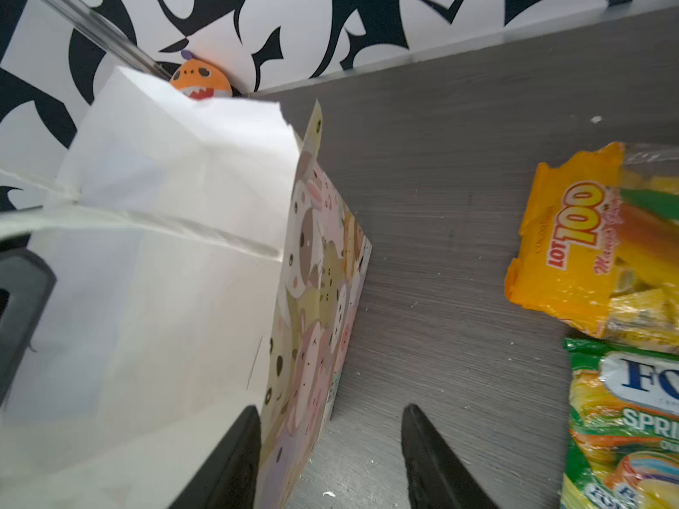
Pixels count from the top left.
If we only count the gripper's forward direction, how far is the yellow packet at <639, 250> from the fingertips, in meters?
0.120 m
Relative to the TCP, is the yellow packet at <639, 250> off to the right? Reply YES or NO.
YES
